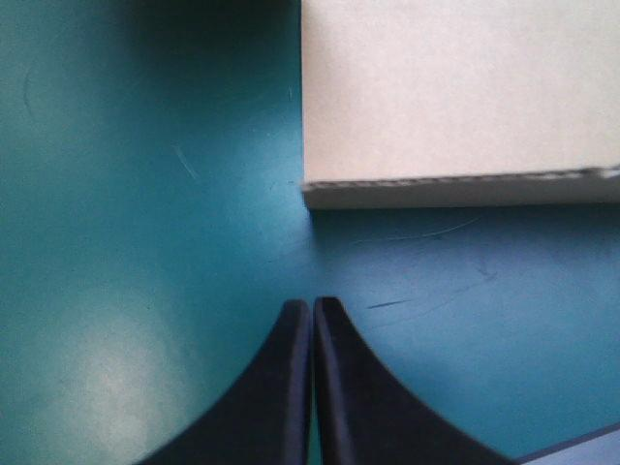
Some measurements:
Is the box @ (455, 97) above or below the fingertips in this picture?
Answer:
Above.
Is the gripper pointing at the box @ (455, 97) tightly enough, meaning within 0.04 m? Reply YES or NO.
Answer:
NO.
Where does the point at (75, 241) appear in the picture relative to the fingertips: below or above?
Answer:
Above.
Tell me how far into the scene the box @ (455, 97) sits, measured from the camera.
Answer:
Around 0.185 m.
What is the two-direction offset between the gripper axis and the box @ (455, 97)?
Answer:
0.057 m right, then 0.046 m up.
